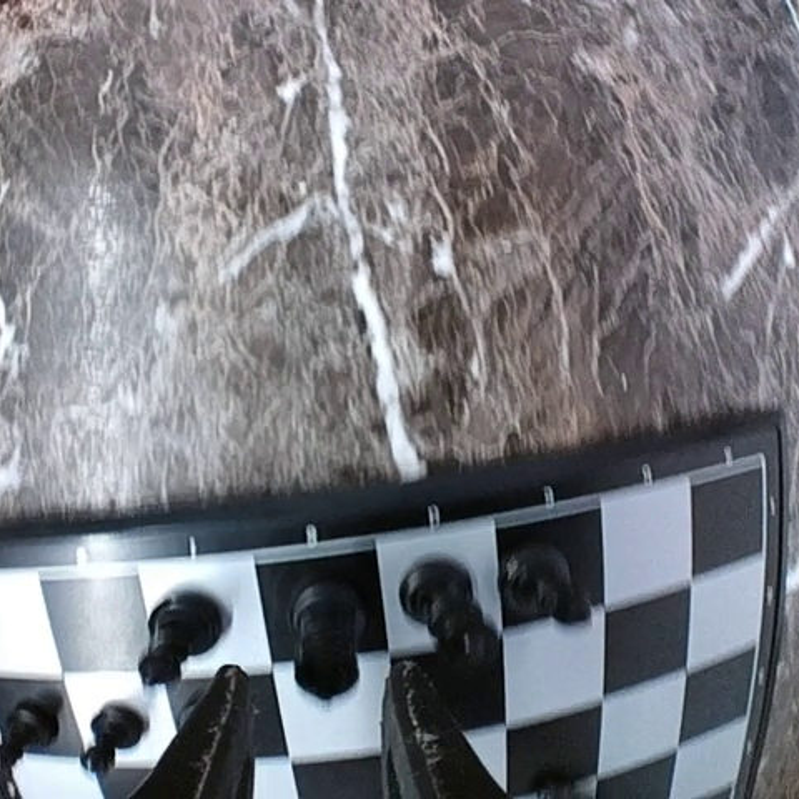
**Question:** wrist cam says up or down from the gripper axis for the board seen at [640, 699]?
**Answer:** down

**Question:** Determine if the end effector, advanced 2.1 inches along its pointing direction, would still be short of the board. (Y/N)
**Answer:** N

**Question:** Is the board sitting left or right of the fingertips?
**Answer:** right

